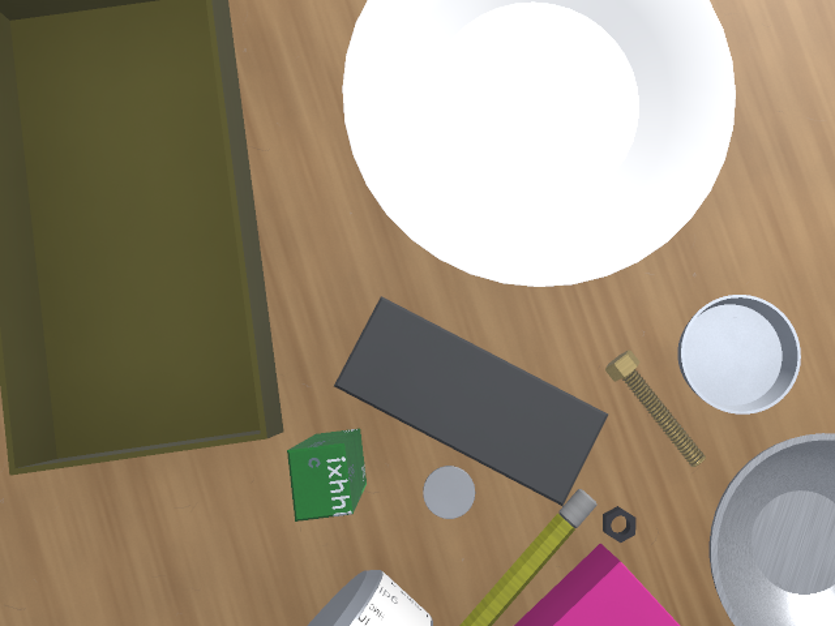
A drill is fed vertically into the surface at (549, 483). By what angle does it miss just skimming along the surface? 90°
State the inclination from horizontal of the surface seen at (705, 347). 0°
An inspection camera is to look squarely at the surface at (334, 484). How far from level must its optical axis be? 90°
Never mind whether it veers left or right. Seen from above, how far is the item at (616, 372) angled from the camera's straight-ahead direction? 39°
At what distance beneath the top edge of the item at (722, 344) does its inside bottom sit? 0.01 m
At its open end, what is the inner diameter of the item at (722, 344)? 0.05 m
